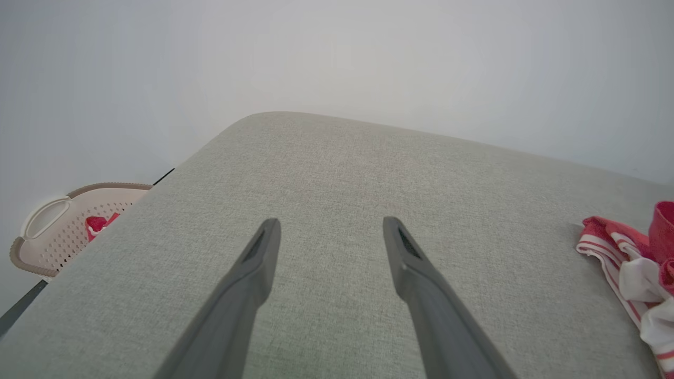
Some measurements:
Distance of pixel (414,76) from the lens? Maybe 55.9 centimetres.
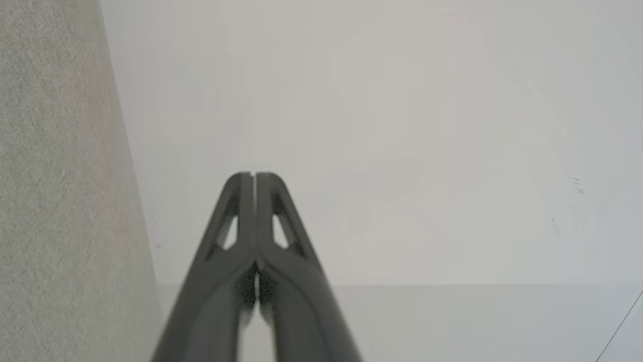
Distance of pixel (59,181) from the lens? Maybe 28.0 centimetres.
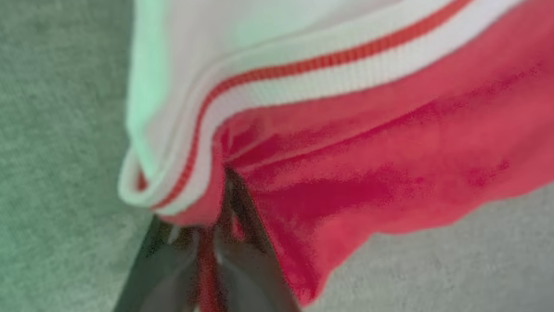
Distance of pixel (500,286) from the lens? Maybe 17.6 centimetres.
